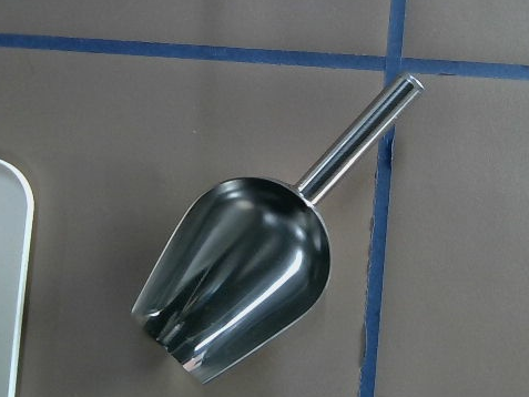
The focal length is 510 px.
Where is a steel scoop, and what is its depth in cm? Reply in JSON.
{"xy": [240, 280], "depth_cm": 33.0}
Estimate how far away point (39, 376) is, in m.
0.366
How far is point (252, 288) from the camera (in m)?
0.330
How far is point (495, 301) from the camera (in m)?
0.347
